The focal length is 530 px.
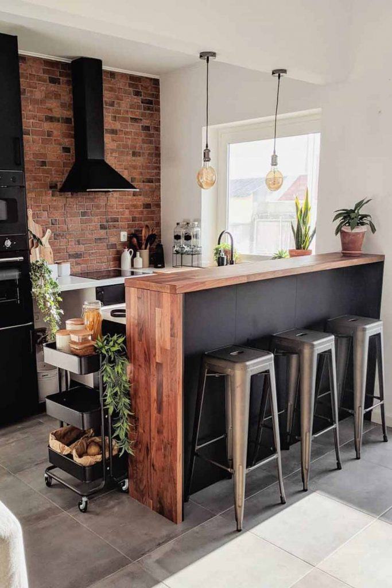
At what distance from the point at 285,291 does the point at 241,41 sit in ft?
4.71

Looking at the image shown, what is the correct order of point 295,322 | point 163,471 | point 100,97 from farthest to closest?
point 100,97 > point 295,322 > point 163,471

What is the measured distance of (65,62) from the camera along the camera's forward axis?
15.2 ft

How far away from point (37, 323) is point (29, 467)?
1370mm

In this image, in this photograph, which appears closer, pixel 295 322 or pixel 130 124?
pixel 295 322

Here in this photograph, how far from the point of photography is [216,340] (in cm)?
278

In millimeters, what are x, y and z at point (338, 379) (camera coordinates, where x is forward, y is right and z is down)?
(3562, 966, 580)

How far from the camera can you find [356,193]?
3.72 metres

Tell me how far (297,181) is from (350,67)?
3.74ft

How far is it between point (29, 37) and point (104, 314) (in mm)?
2332

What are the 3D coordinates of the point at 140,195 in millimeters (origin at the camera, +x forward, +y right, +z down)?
(5391, -564, -1007)

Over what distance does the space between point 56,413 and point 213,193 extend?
311 centimetres

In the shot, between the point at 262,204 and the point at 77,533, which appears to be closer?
the point at 77,533

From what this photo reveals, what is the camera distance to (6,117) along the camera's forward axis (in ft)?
11.6

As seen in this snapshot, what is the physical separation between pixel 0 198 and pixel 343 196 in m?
2.40

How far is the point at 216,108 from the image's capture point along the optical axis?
4.82 meters

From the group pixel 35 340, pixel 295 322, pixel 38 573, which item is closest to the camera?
pixel 38 573

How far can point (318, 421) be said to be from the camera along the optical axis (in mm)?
3656

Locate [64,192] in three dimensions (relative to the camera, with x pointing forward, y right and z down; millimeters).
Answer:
(4777, -1191, -918)

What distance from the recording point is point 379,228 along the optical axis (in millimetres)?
3650

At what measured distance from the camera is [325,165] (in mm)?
3863

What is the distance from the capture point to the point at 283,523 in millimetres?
2545

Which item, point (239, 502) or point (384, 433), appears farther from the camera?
point (384, 433)
